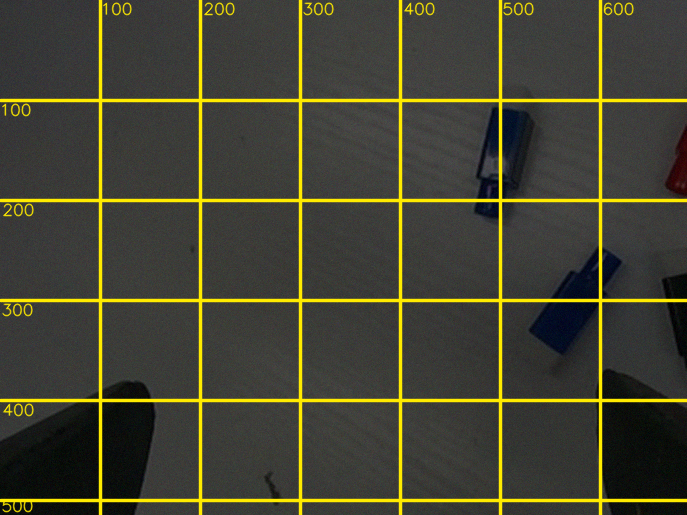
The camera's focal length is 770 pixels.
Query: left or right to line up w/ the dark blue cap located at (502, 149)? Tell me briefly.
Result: The dark blue cap located at (502, 149)? right.
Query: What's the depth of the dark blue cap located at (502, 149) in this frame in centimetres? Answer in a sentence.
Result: I'd say 23.4cm.
